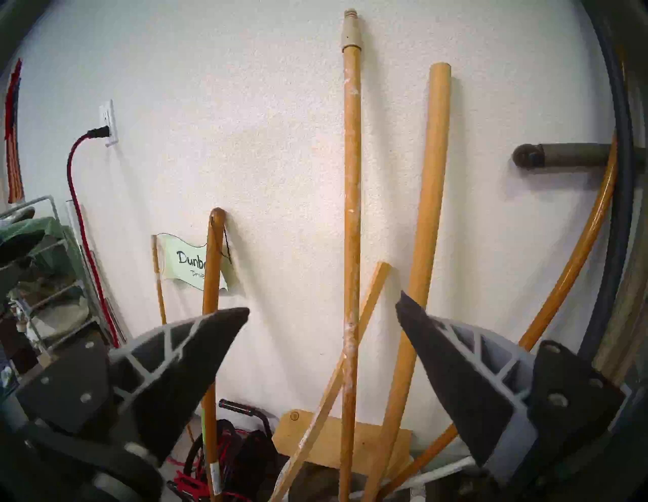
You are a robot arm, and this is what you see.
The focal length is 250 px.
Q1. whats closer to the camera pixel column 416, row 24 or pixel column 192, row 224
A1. Pixel column 416, row 24.

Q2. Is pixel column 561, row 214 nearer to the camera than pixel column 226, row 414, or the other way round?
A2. Pixel column 561, row 214.

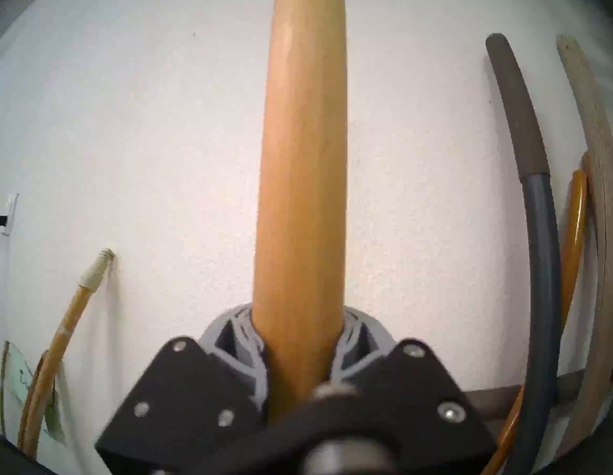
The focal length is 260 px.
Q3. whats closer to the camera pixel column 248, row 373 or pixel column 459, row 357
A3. Pixel column 248, row 373.

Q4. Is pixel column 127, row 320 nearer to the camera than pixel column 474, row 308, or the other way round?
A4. Pixel column 474, row 308.

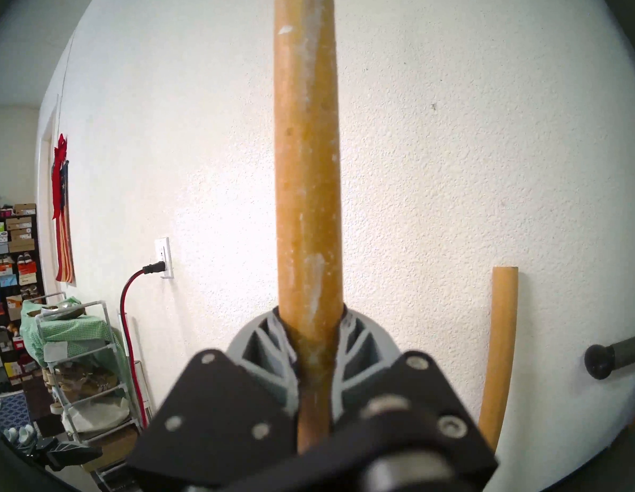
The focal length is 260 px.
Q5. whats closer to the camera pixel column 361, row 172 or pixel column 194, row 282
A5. Pixel column 361, row 172.

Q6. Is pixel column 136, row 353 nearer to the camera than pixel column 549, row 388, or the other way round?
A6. Pixel column 549, row 388.

